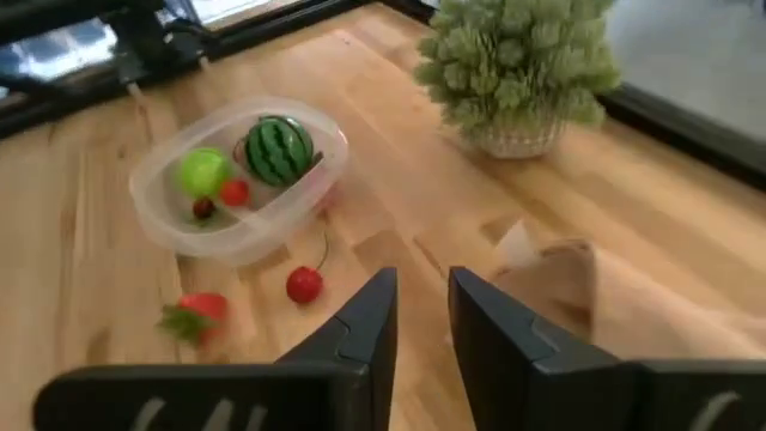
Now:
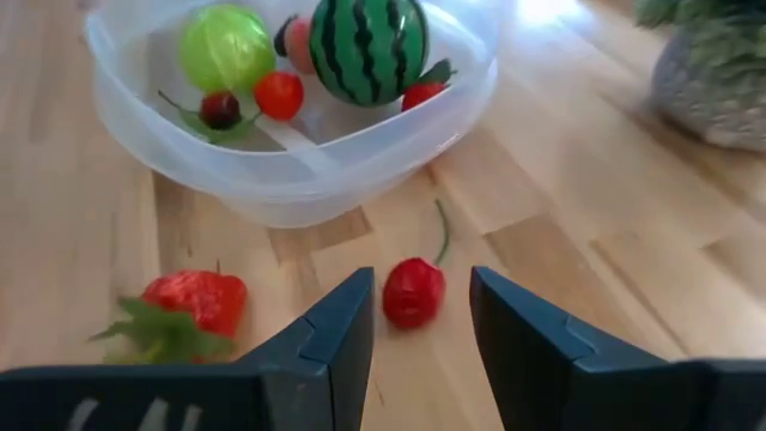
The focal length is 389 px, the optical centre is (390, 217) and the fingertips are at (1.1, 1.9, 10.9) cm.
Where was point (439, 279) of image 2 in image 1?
[317, 275]
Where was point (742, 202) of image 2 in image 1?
[513, 192]
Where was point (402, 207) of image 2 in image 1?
[308, 239]
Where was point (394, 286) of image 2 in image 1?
[293, 283]
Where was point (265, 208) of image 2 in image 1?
[233, 256]
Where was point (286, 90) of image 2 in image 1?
[237, 189]
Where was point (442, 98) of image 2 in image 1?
[317, 170]
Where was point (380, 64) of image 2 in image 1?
[278, 165]
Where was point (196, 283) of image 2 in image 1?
[198, 297]
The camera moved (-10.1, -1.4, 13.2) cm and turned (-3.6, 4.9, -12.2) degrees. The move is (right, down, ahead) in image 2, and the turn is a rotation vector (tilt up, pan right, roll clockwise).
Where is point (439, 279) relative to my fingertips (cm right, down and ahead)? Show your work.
Match in image 1: (317, 275)
Lens distortion: small
With the camera's turn undone = (317, 275) rotated by (3.6, -4.9, 12.2) degrees = (274, 231)
Shift in x = 274 - 439 = -165 px
Pixels from centre = 274 - 390 = -116 px
Depth = (focal length * move right - pixels from centre * move ahead) / shift = (389 * (-10.1) - (-116) * 13.2) / (-165) = (-3928.9 - (-1531.2)) / (-165) = -2397.7 / (-165) = 14.5 cm
Right of the camera = (x - centre x) * depth / focal length = (439 - 390) * 14.5 / 389 = 1.8 cm
Down from the camera = (y - centre y) * depth / focal length = (279 - 217) * 14.5 / 389 = 2.3 cm
Offset = (right, down, depth) - fingertips = (1.8, 2.3, 14.5) - (1.1, 1.9, 10.9) = (0.7, 0.4, 3.6) cm
Would closing now pinch that exact spot? no
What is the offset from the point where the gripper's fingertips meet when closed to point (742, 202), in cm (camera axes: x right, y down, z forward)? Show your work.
Match in image 1: (513, 192)
Lens distortion: small
With the camera's turn undone = (513, 192) rotated by (3.6, -4.9, 12.2) degrees = (483, 191)
Shift in x = 483 - 742 = -259 px
Pixels from centre = 483 - 390 = 93 px
Depth = (focal length * move right - pixels from centre * move ahead) / shift = (389 * (-10.1) - 93 * 13.2) / (-259) = (-3928.9 - 1227.6) / (-259) = -5156.5 / (-259) = 19.9 cm
Right of the camera ≈ 18.2 cm
Down from the camera ≈ -0.8 cm
Offset = (right, down, depth) - fingertips = (18.2, -0.8, 19.9) - (1.1, 1.9, 10.9) = (17.1, -2.7, 9.0) cm
Would closing now pinch that exact spot? no
